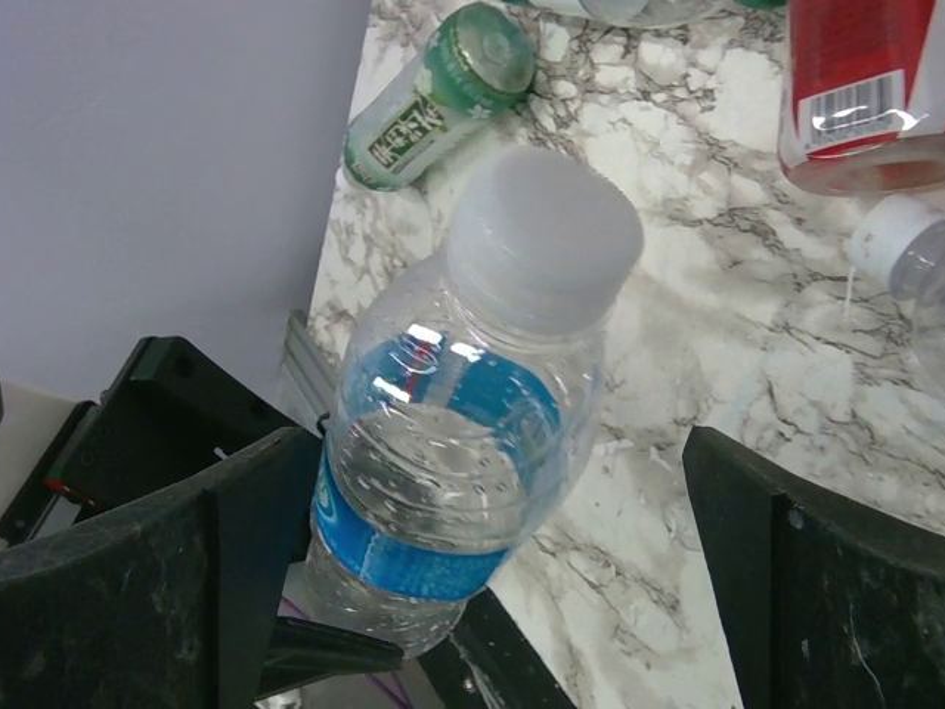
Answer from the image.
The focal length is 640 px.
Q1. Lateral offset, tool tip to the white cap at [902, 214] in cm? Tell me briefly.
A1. Just about 13.5 centimeters to the right.

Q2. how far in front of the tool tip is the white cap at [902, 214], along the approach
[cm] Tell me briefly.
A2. Approximately 9.1 centimeters.

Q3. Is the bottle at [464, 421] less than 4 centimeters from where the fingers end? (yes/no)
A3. Yes

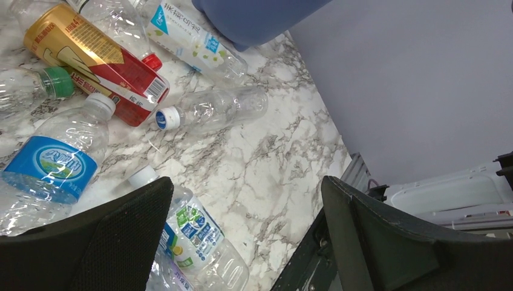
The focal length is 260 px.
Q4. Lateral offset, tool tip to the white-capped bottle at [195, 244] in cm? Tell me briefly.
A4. Just about 6.6 centimeters to the left.

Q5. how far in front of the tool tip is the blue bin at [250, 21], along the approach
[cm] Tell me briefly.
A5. Approximately 41.5 centimeters.

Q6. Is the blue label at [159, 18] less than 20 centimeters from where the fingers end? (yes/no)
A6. No

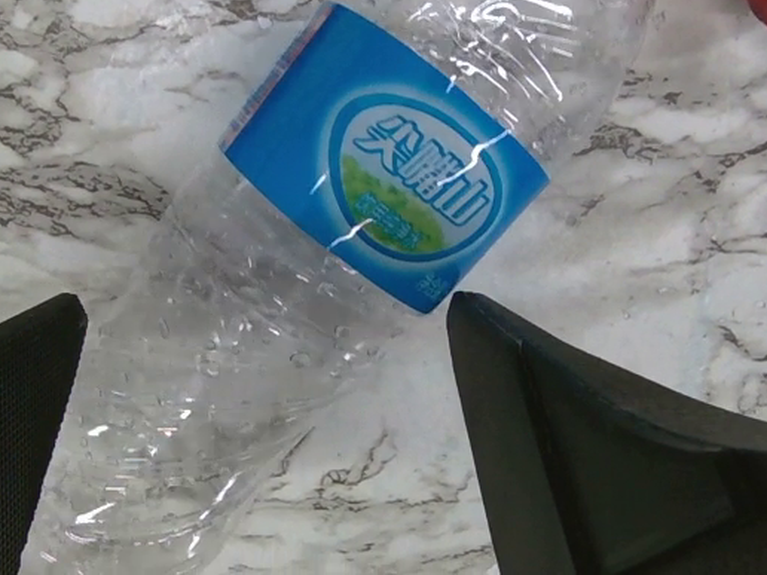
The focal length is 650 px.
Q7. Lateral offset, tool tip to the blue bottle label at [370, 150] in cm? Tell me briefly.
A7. Just about 2.1 centimeters to the right.

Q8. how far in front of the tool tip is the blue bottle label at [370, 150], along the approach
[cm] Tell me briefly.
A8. Approximately 0.6 centimeters.

